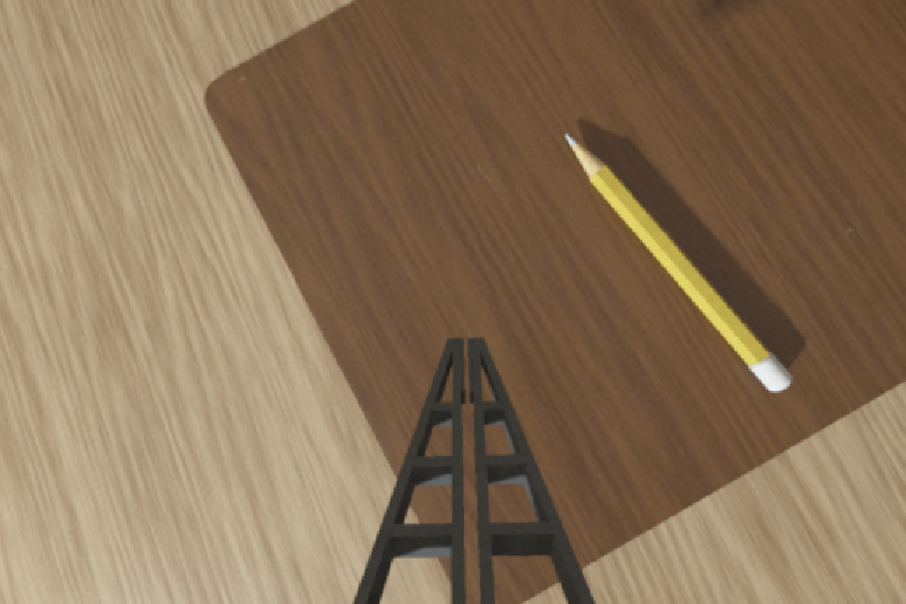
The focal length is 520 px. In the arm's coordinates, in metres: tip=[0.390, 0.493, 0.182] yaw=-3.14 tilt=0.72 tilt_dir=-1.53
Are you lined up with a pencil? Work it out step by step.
Pencil: pixel (684, 271)
Going straight down, the gripper lands at: (472, 330)
Error right in the image ≈ 0.092 m
Error up in the image ≈ 0.024 m
Image right, in the arm's axes = (cos(yaw), sin(yaw)) = (cos(-3.14), sin(-3.14)) = (-1.000, -0.002)
Image up, in the arm's axes = (-sin(yaw), cos(yaw)) = (0.002, -1.000)
Move = error right · image right + error up · image up = 0.092 · (-1.000, -0.002) + 0.024 · (0.002, -1.000) = (-0.092, -0.024) m
Goal = tip + move = (0.390, 0.493) + (-0.092, -0.024) = (0.298, 0.469) m
Length of the move = √((-0.092)² + (-0.024)²) = 0.095 m
Lined up (within 0.02 m)? 0.095 ≥ 0.02, so no
